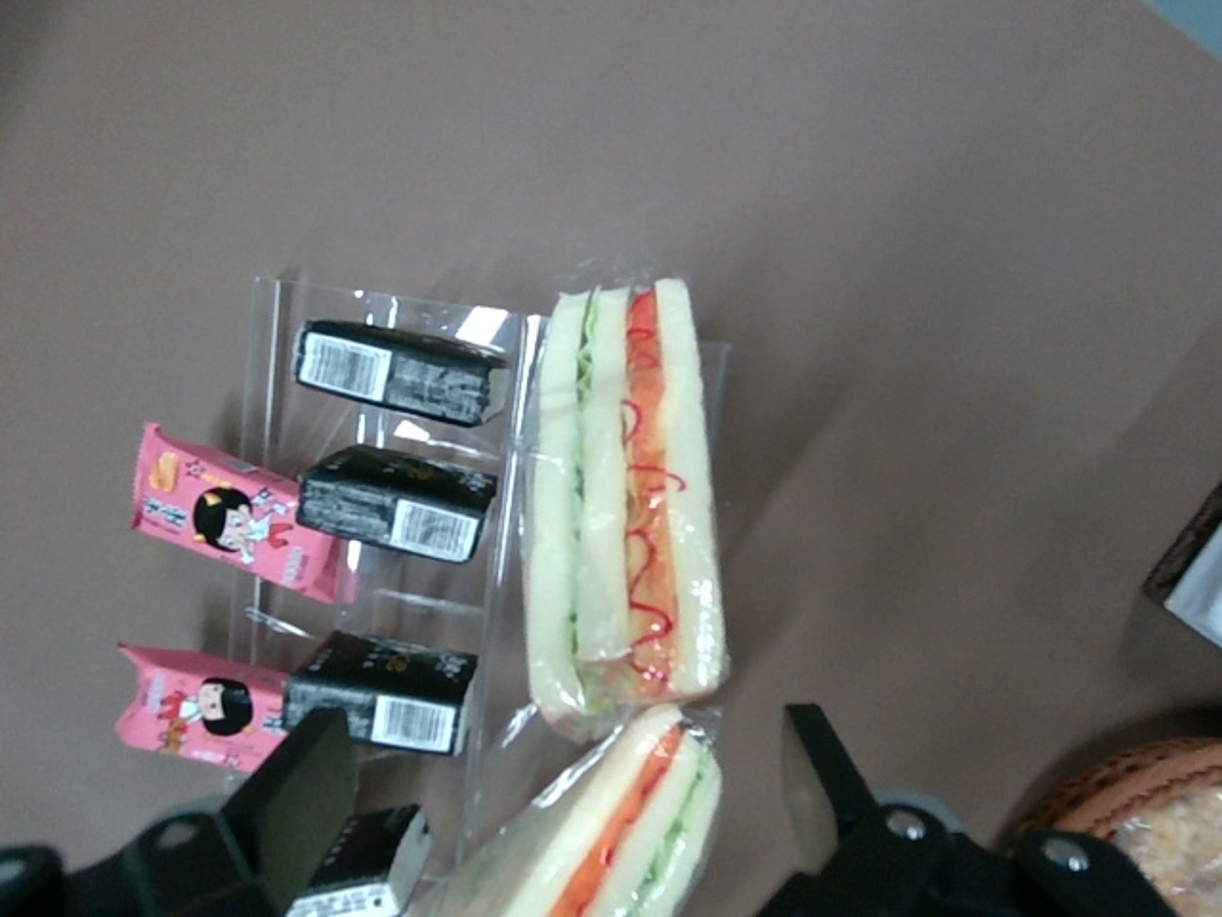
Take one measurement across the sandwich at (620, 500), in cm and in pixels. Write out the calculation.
Physical size ≈ 5.4 cm
Edges: (525, 509), (711, 493)
Size in the image = √((711 − 525)² + (509 − 493)²) = 187 px
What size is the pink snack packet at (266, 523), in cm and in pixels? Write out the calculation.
Physical size ≈ 10.9 cm
Edges: (137, 473), (338, 551)
Size in the image = √((338 − 137)² + (551 − 473)²) = 216 px
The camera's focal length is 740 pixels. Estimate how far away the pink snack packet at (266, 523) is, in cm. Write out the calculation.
Depth = focal length × physical size ÷ size in the image = 740 × 10.9 ÷ 216 = 37.3 cm
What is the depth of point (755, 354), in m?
0.42
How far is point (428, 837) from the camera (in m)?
0.36
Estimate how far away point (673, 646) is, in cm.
18.5
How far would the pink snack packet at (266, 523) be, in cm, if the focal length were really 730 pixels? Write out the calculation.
Depth = focal length × physical size ÷ size in the image = 730 × 10.9 ÷ 216 = 36.8 cm
